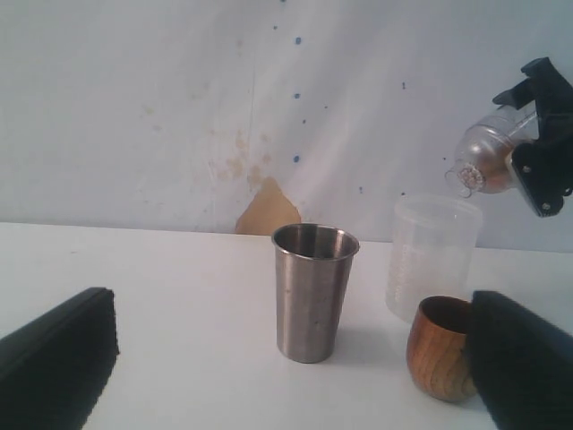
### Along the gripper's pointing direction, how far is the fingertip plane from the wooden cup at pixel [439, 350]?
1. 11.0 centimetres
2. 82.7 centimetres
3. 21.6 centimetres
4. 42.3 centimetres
3

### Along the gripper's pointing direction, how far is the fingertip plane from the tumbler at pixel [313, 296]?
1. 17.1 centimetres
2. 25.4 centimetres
2

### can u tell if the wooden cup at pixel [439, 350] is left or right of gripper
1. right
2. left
1

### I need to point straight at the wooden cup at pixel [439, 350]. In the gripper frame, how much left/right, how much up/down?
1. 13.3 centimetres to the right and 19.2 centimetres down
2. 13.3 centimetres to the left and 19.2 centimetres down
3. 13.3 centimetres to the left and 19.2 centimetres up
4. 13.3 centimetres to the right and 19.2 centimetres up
1

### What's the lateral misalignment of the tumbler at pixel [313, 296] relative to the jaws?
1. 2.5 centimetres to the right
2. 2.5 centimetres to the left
1

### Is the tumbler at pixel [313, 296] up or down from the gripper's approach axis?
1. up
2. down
2

